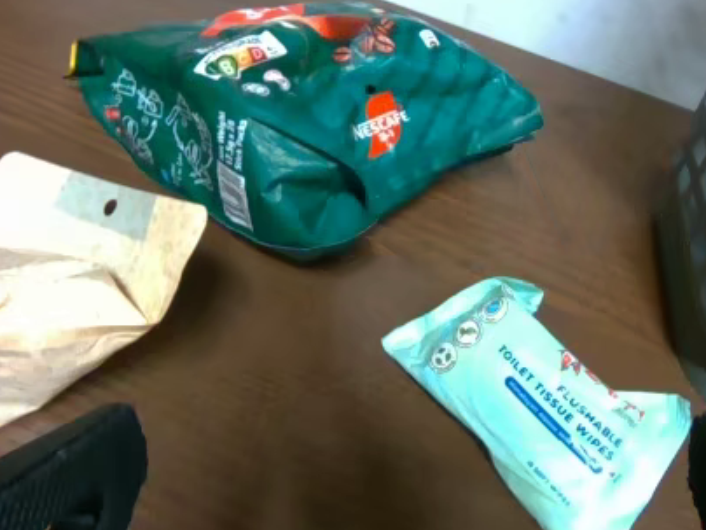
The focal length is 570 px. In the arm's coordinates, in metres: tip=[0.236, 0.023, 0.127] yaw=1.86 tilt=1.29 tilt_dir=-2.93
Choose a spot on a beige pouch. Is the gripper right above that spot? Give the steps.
Beige pouch: at (4, 305)
Going straight down, the gripper lands: below the image
Offset right in the image ≈ -0.120 m
Offset up in the image ≈ 0.076 m
Image right, in the arm's axes = (cos(yaw), sin(yaw)) = (cos(1.86), sin(1.86)) = (-0.285, 0.958)
Image up, in the arm's axes = (-sin(yaw), cos(yaw)) = (-0.958, -0.285)
Move = offset right * image right + offset up * image up = -0.120 * (-0.285, 0.958) + 0.076 * (-0.958, -0.285) = (-0.039, -0.137) m
Goal = tip + move = (0.236, 0.023) + (-0.039, -0.137) = (0.197, -0.114) m
Distance to move = sqrt((-0.039)^2 + (-0.137)^2) = 0.142 m
Lined up (within 0.02 m)? 0.142 >= 0.02, so no
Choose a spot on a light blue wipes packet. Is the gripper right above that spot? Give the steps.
Light blue wipes packet: at (582, 441)
Going straight down, the gripper lands: below the image
Offset right in the image ≈ 0.094 m
Offset up in the image ≈ 0.061 m
Image right, in the arm's axes = (cos(yaw), sin(yaw)) = (cos(1.86), sin(1.86)) = (-0.285, 0.958)
Image up, in the arm's axes = (-sin(yaw), cos(yaw)) = (-0.958, -0.285)
Move = offset right * image right + offset up * image up = 0.094 * (-0.285, 0.958) + 0.061 * (-0.958, -0.285) = (-0.085, 0.073) m
Goal = tip + move = (0.236, 0.023) + (-0.085, 0.073) = (0.151, 0.096) m
Distance to move = sqrt((-0.085)^2 + 0.073^2) = 0.112 m
Lined up (within 0.02 m)? 0.112 >= 0.02, so no
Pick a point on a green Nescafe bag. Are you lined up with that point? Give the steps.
Green Nescafe bag: at (296, 111)
Going straight down, the gripper lands: below the image
Offset right in the image ≈ -0.043 m
Offset up in the image ≈ 0.196 m
Image right, in the arm's axes = (cos(yaw), sin(yaw)) = (cos(1.86), sin(1.86)) = (-0.285, 0.958)
Image up, in the arm's axes = (-sin(yaw), cos(yaw)) = (-0.958, -0.285)
Move = offset right * image right + offset up * image up = -0.043 * (-0.285, 0.958) + 0.196 * (-0.958, -0.285) = (-0.176, -0.097) m
Goal = tip + move = (0.236, 0.023) + (-0.176, -0.097) = (0.060, -0.074) m
Distance to move = sqrt((-0.176)^2 + (-0.097)^2) = 0.201 m
Lined up (within 0.02 m)? 0.201 >= 0.02, so no
